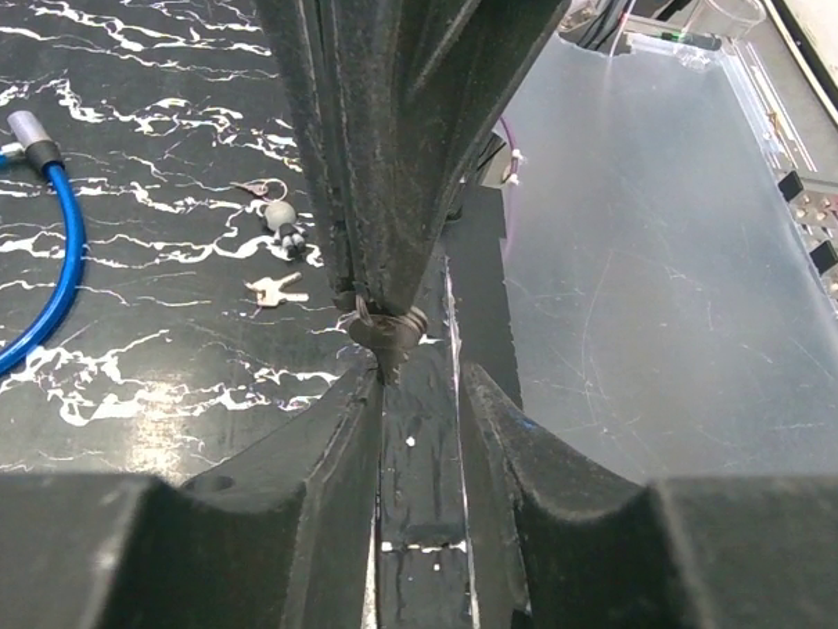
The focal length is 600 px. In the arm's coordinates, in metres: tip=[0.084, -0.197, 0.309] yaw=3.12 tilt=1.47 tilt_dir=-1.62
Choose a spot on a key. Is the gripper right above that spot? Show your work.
Key: pixel (268, 288)
Going straight down, the gripper lands at: (301, 573)
Error right in the image ≈ -0.053 m
Error up in the image ≈ 0.213 m
Image right, in the arm's axes = (cos(yaw), sin(yaw)) = (cos(3.12), sin(3.12)) = (-1.000, 0.022)
Image up, in the arm's axes = (-sin(yaw), cos(yaw)) = (-0.022, -1.000)
Move = error right · image right + error up · image up = -0.053 · (-1.000, 0.022) + 0.213 · (-0.022, -1.000) = (0.048, -0.214) m
New position = tip + move = (0.084, -0.197) + (0.048, -0.214) = (0.132, -0.411) m
Length of the move = √(0.048² + (-0.214)²) = 0.219 m
Lined up (within 0.02 m)? 0.219 ≥ 0.02, so no
